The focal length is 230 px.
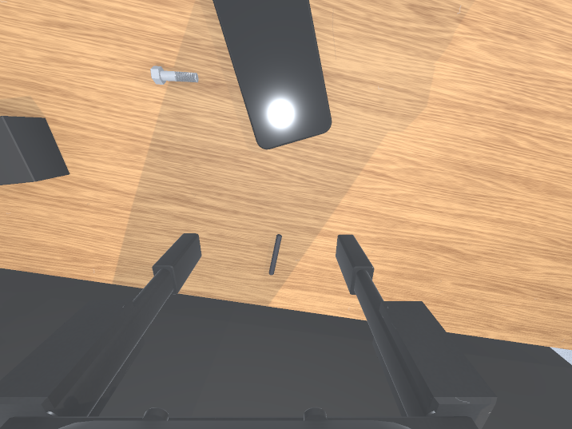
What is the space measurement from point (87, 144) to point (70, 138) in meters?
0.016

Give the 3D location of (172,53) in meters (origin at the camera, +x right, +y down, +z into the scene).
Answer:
(-0.101, -0.145, 0.203)

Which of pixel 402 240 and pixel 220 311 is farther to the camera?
pixel 220 311

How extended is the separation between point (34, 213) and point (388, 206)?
401mm

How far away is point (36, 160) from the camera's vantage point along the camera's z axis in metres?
0.209

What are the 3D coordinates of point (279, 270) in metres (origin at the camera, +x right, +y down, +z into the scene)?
(-0.008, 0.071, 0.286)

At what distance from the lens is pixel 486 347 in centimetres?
62.5

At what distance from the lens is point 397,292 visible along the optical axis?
0.300 m

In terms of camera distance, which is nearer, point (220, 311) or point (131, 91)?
point (131, 91)

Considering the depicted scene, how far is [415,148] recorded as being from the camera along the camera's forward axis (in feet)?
0.769

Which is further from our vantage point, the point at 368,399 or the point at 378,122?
the point at 368,399

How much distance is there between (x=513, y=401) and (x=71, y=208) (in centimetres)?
87.6

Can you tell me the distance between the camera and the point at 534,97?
0.717ft

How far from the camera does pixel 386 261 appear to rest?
0.928 ft

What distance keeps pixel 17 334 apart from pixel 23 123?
0.463 m

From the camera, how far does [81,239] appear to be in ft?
0.878

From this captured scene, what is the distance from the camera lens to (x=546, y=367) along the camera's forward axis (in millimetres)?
596
